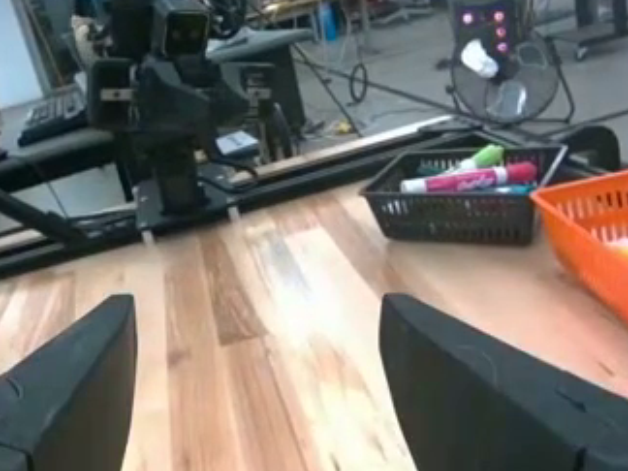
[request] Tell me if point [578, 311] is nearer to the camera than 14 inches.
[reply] No.
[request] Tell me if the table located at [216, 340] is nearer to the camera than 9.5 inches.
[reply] No.
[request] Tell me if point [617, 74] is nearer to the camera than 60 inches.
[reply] No.
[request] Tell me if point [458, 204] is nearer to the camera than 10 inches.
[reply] No.
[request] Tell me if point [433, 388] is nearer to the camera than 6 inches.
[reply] Yes.
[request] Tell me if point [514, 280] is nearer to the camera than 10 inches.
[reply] No.
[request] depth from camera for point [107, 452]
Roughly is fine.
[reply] 3 inches.
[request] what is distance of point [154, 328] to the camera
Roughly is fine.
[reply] 21 inches.
